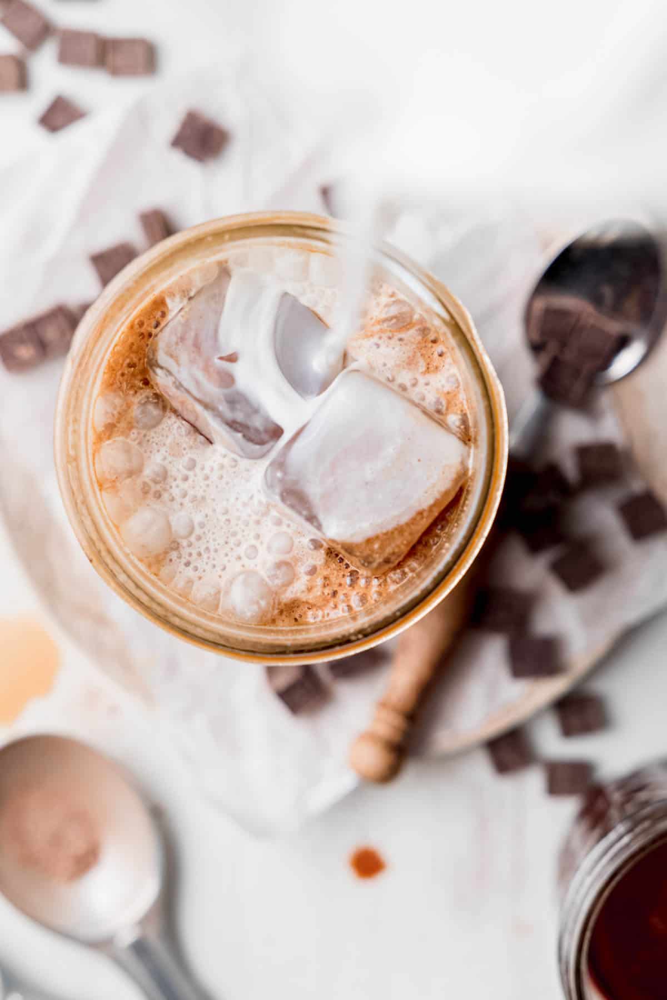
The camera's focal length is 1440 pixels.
What's the minimum gripper opening that fits around the iced coffee drink at (x=288, y=445), in meters? -> 0.075
Ignore everything else; how wide is the ice cube at (x=369, y=472), in meters? -> 0.034
For my lab report, what is the width of the glass jar at (x=131, y=568), in meters? -> 0.082
